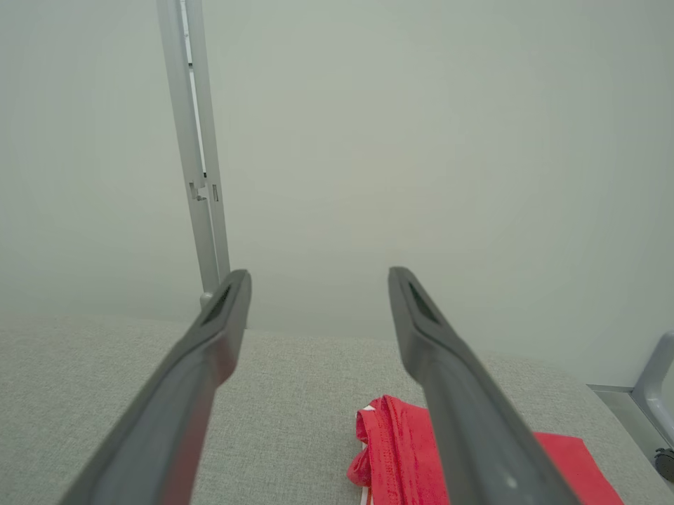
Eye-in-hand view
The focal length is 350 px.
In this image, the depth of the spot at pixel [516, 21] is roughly 55.4cm.
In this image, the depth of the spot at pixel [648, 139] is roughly 60.7cm.
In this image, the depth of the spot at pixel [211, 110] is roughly 64.1cm.
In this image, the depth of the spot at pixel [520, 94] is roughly 59.5cm.
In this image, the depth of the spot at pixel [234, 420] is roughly 34.1cm.
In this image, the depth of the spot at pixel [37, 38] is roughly 60.6cm.
